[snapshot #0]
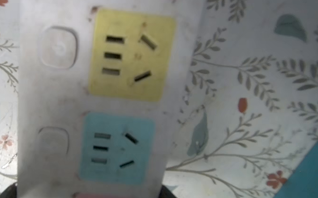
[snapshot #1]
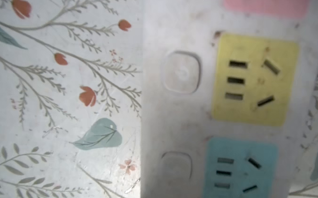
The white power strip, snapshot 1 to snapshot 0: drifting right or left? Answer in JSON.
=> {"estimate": "left"}
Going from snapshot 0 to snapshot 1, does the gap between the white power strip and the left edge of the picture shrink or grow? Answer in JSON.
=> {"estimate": "grow"}
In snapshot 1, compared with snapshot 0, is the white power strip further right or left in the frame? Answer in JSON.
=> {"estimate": "right"}
